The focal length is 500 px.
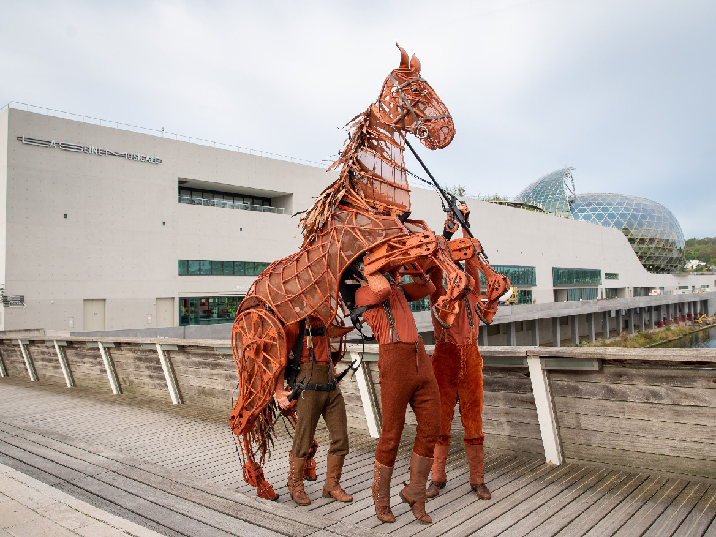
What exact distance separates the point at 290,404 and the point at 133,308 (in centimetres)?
1986

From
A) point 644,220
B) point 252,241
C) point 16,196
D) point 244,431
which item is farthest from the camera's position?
point 644,220

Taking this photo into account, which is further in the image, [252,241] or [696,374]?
[252,241]

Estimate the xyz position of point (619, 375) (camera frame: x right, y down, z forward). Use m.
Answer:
(1.89, 0.78, 3.64)

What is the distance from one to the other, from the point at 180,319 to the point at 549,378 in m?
20.9

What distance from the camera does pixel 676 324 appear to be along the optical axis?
139 feet

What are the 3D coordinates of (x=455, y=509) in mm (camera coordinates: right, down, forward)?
(634, 1571, 3273)

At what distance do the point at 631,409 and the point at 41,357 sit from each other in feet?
35.5

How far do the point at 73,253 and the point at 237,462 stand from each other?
1862 cm

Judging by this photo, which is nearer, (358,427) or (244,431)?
(244,431)

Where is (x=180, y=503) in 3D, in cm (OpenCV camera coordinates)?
(-102, 135, 290)

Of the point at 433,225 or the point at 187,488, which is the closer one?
the point at 187,488

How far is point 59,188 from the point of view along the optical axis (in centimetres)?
1971

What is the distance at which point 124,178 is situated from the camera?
21281mm

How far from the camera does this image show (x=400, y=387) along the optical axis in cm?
309

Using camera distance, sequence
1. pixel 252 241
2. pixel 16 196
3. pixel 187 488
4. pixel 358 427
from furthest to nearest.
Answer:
pixel 252 241 > pixel 16 196 > pixel 358 427 > pixel 187 488

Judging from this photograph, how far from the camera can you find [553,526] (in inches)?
116

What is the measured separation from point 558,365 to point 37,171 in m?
21.2

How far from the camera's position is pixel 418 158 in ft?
11.7

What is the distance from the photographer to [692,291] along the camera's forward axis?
5414cm

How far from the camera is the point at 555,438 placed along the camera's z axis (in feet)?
13.0

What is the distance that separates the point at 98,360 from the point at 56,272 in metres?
13.0

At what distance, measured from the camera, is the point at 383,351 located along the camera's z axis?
3187 mm
